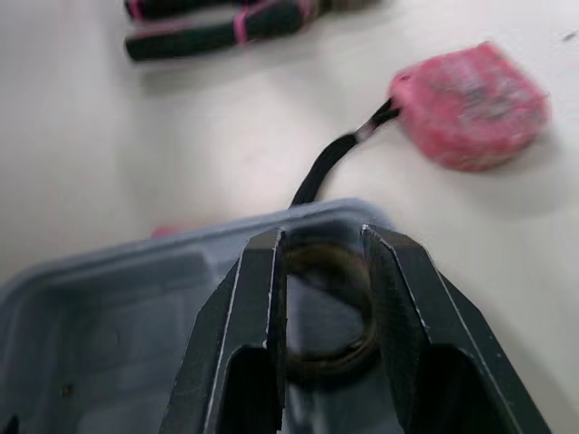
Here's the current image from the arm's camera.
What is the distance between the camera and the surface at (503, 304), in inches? about 4.3in
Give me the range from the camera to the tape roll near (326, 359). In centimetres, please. about 9.4cm
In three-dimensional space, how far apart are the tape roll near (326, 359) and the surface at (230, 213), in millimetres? about 65mm
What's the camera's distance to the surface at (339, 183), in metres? about 0.138m
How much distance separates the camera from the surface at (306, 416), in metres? about 0.090m
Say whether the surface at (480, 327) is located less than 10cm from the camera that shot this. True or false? true
